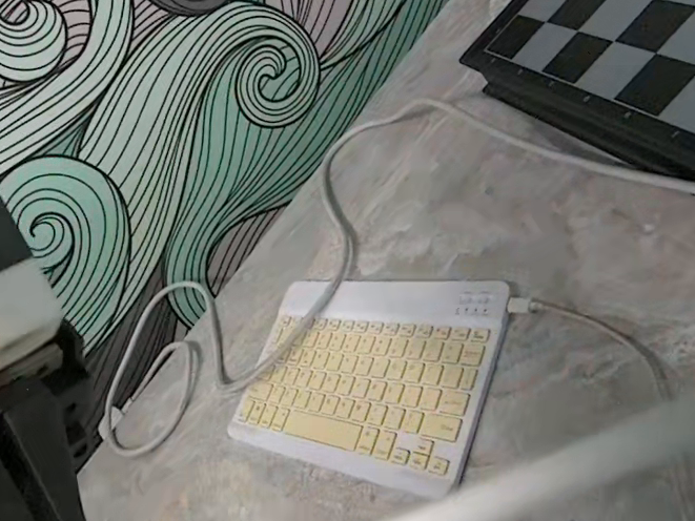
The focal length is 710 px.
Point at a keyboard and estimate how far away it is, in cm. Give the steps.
Pixel: (365, 408)
Edges: (339, 471), (394, 281)
Apparent span = sqrt((394 - 339)^2 + (471 - 281)^2) = 198 px
Actual span: about 14.8 cm
Distance = focal length * actual span / apparent span = 710 * 14.8 / 198 = 53.1 cm
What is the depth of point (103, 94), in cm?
75.8
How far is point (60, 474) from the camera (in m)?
0.273
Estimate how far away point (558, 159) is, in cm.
52.5
